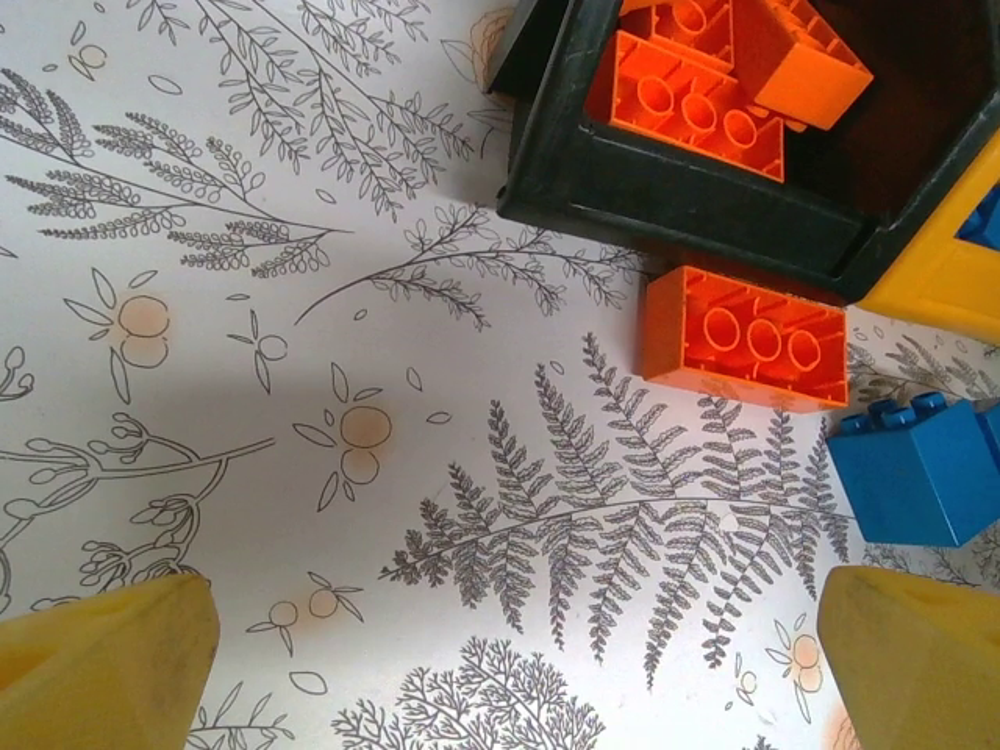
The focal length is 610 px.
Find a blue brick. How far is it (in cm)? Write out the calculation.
Position in the image: (917, 469)
Endpoints: (914, 402), (914, 544)
Size in pixels = 544 − 402 = 142 px
Actual size ≈ 4.6 cm
Distance from the camera = focal length × actual size ÷ size in pixels = 610 × 4.6 ÷ 142 = 19.8 cm
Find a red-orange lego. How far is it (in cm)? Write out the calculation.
Position in the image: (721, 336)
Endpoints: (643, 318), (846, 361)
Size in pixels = √((846 − 643)² + (361 − 318)²) = 208 px
Actual size ≈ 6.6 cm
Distance from the camera = focal length × actual size ÷ size in pixels = 610 × 6.6 ÷ 208 = 19.4 cm
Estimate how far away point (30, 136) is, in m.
0.141
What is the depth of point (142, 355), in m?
0.141
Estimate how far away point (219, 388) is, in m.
0.145
